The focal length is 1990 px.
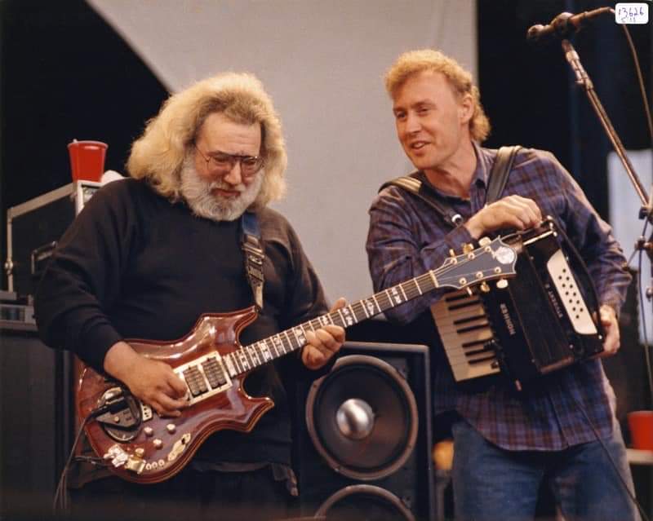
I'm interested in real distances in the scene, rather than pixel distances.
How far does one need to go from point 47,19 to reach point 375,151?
4.52 ft

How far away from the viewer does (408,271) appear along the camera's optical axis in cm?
550

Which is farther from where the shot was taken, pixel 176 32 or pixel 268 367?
pixel 176 32

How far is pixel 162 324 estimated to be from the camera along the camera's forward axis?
524 cm

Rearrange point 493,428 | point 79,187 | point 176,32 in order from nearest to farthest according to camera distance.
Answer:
point 493,428 → point 79,187 → point 176,32

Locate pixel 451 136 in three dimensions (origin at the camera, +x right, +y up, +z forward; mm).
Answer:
(367, 363, 5816)

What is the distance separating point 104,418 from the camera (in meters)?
5.12

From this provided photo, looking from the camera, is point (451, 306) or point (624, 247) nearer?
point (451, 306)

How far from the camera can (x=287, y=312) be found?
5.69 meters

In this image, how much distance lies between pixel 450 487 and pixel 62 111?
6.78 feet

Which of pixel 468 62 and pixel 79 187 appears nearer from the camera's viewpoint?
pixel 79 187

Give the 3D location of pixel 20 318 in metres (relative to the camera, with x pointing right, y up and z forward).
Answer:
(-0.96, -0.18, 6.25)

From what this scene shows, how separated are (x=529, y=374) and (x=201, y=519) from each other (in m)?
2.76

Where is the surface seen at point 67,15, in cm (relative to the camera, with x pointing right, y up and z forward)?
(-98, 93, 751)

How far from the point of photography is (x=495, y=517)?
5094mm

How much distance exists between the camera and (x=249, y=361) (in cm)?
529

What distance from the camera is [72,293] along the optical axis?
202 inches

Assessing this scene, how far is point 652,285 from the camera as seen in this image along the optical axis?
5.45 m

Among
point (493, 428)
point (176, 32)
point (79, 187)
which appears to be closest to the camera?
point (493, 428)

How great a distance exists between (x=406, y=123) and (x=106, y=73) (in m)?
2.03

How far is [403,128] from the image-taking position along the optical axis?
5.86 metres

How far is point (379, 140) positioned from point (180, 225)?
2526 mm

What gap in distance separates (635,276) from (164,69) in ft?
6.29
